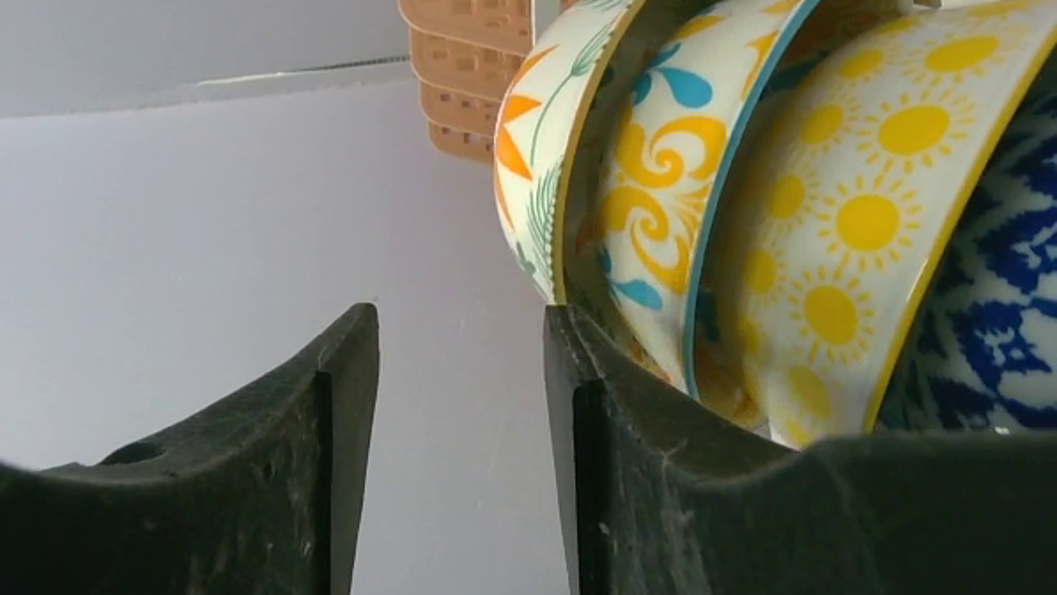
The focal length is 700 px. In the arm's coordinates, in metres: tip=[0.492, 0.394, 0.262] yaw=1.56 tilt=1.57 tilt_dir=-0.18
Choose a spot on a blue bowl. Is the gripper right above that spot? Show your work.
Blue bowl: at (1004, 316)
Where the gripper would land: (640, 311)
Error right in the image ≈ -0.033 m, after correcting for the viewing angle (in raw pixels, the point is right of the landing spot)
Error up in the image ≈ 0.034 m
Image right, in the arm's axes = (cos(yaw), sin(yaw)) = (cos(1.56), sin(1.56)) = (0.011, 1.000)
Image up, in the arm's axes = (-sin(yaw), cos(yaw)) = (-1.000, 0.011)
Move = error right × image right + error up × image up = -0.033 × (0.011, 1.000) + 0.034 × (-1.000, 0.011) = (-0.034, -0.033) m
Target = tip + move = (0.492, 0.394) + (-0.034, -0.033) = (0.458, 0.361) m
Length of the move = √((-0.034)² + (-0.033)²) = 0.047 m
Lined up (within 0.02 m)? 0.047 ≥ 0.02, so no
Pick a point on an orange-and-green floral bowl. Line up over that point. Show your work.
Orange-and-green floral bowl: at (570, 123)
Where the gripper would land: (640, 311)
Error right in the image ≈ -0.032 m
Error up in the image ≈ -0.024 m, after correcting for the viewing angle (in raw pixels, the point is above the landing spot)
Image right, in the arm's axes = (cos(yaw), sin(yaw)) = (cos(1.56), sin(1.56)) = (0.011, 1.000)
Image up, in the arm's axes = (-sin(yaw), cos(yaw)) = (-1.000, 0.011)
Move = error right × image right + error up × image up = -0.032 × (0.011, 1.000) + (-0.024) × (-1.000, 0.011) = (0.024, -0.032) m
Target = tip + move = (0.492, 0.394) + (0.024, -0.032) = (0.516, 0.362) m
Length of the move = √(0.024² + (-0.032)²) = 0.040 m
Lined up to begin with (within 0.02 m)? 0.040 ≥ 0.02, so no
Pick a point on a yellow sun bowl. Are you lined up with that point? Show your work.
Yellow sun bowl: at (845, 229)
Where the gripper would land: (640, 311)
Error right in the image ≈ -0.036 m, after correcting for the viewing angle (in raw pixels, the point is right of the landing spot)
Error up in the image ≈ 0.017 m
Image right, in the arm's axes = (cos(yaw), sin(yaw)) = (cos(1.56), sin(1.56)) = (0.011, 1.000)
Image up, in the arm's axes = (-sin(yaw), cos(yaw)) = (-1.000, 0.011)
Move = error right × image right + error up × image up = -0.036 × (0.011, 1.000) + 0.017 × (-1.000, 0.011) = (-0.017, -0.036) m
Target = tip + move = (0.492, 0.394) + (-0.017, -0.036) = (0.475, 0.358) m
Length of the move = √((-0.017)² + (-0.036)²) = 0.040 m
Lined up (within 0.02 m)? 0.040 ≥ 0.02, so no
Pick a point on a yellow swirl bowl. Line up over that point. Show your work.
Yellow swirl bowl: at (684, 176)
Where the gripper would land: (640, 311)
Error right in the image ≈ -0.032 m, after correcting for the viewing angle (in raw pixels, the point is right of the landing spot)
Error up in the image ≈ -0.004 m
Image right, in the arm's axes = (cos(yaw), sin(yaw)) = (cos(1.56), sin(1.56)) = (0.011, 1.000)
Image up, in the arm's axes = (-sin(yaw), cos(yaw)) = (-1.000, 0.011)
Move = error right × image right + error up × image up = -0.032 × (0.011, 1.000) + (-0.004) × (-1.000, 0.011) = (0.004, -0.032) m
Target = tip + move = (0.492, 0.394) + (0.004, -0.032) = (0.496, 0.362) m
Length of the move = √(0.004² + (-0.032)²) = 0.032 m
Lined up to begin with (within 0.02 m)? 0.032 ≥ 0.02, so no
